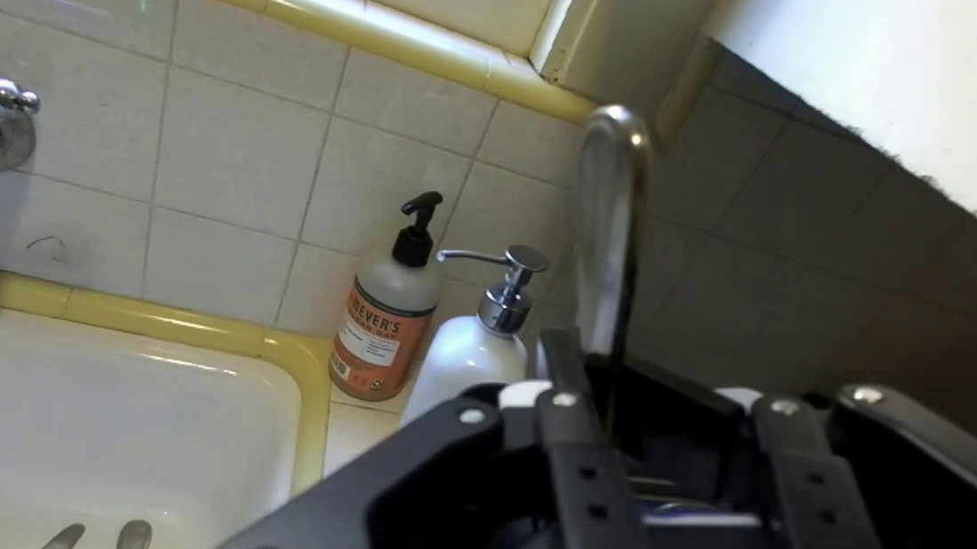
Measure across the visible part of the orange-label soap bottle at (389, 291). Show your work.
Real span ≈ 6.4 cm
Edges: (356, 278), (434, 310)
Span in pixels = sqrt((434 - 356)^2 + (310 - 278)^2) = 84 px
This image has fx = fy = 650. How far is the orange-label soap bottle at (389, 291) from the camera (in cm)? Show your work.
Depth = focal length * real span / span in pixels = 650 * 6.4 / 84 = 49.5 cm
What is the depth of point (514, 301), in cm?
41.0
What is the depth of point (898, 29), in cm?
29.8
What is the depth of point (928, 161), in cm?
26.9
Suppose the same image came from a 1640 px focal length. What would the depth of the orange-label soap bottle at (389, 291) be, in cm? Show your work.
Depth = focal length * real span / span in pixels = 1640 * 6.4 / 84 = 125.0 cm
